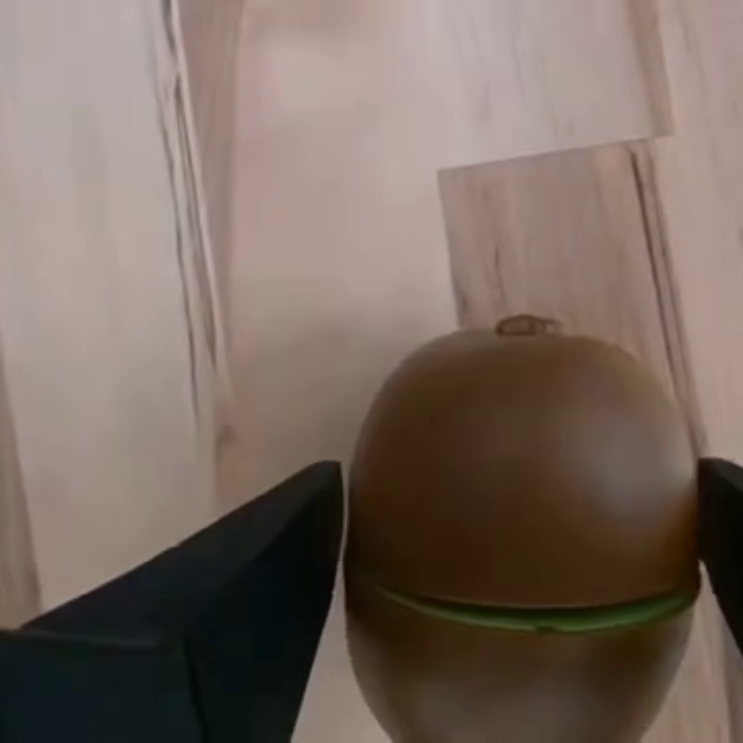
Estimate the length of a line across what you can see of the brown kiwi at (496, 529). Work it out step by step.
True span ≈ 4.9 cm
Endpoints: (345, 529), (696, 529)
Apparent span = 696 − 345 = 351 px
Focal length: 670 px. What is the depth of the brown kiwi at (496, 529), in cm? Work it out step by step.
Distance from the camera = focal length × true span ÷ apparent span = 670 × 4.9 ÷ 351 = 9.4 cm
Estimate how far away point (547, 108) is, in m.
0.124
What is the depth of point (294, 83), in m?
0.126
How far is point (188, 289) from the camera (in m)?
0.129
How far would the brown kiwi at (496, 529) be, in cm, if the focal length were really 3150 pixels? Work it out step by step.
Distance from the camera = focal length × true span ÷ apparent span = 3150 × 4.9 ÷ 351 = 44.0 cm
